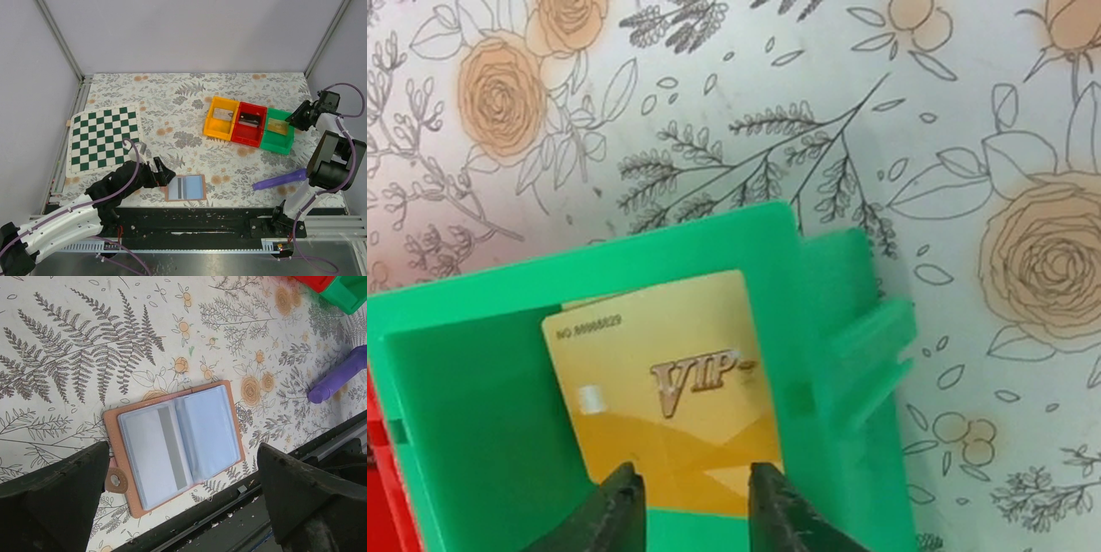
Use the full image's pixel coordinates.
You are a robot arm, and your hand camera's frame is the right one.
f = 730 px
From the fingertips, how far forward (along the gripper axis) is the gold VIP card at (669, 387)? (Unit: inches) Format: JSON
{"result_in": 2}

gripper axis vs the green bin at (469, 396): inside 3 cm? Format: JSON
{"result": false}

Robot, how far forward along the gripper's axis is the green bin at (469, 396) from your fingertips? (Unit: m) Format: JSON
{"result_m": 0.04}

